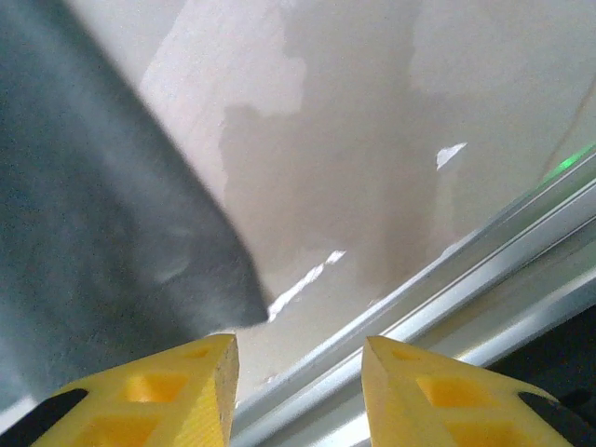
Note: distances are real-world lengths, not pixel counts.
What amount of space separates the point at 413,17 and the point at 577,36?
0.033 metres

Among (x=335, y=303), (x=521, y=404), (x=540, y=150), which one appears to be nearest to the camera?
(x=521, y=404)

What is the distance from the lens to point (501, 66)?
7.7 centimetres

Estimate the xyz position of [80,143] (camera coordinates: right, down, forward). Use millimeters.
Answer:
(-57, -21, 96)

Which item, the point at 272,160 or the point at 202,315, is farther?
the point at 202,315

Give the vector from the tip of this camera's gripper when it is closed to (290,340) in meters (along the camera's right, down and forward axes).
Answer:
(-0.003, 0.004, 0.023)

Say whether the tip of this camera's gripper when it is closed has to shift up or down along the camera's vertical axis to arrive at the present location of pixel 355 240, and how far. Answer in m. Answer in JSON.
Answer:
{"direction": "up", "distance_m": 0.029}

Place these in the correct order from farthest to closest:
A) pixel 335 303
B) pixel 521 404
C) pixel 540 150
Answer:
pixel 335 303
pixel 540 150
pixel 521 404

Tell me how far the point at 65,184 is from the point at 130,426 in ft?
0.228

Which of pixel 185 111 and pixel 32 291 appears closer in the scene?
pixel 185 111

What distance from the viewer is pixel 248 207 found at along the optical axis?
9.8 cm

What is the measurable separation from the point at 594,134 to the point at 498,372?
0.241ft

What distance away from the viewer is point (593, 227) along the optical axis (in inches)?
3.65

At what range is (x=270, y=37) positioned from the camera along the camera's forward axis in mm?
80

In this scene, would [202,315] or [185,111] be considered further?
[202,315]

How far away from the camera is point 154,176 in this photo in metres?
0.097

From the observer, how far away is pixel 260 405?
0.447 ft

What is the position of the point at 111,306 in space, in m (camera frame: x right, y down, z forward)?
(-0.060, 0.027, 0.118)

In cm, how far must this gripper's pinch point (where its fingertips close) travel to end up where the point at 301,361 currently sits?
2.9

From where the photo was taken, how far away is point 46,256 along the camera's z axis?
11.1cm

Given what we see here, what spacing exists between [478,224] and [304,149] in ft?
0.159

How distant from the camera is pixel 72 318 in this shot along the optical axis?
122 mm

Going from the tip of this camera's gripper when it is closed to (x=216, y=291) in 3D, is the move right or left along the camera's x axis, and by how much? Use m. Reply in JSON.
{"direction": "left", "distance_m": 0.026}

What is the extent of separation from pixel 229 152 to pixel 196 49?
0.024 metres

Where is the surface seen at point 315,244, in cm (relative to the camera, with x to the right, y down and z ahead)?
(0.5, 0.6, 10.1)

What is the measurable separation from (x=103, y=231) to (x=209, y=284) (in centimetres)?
3.4

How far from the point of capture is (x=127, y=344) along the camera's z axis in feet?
0.410
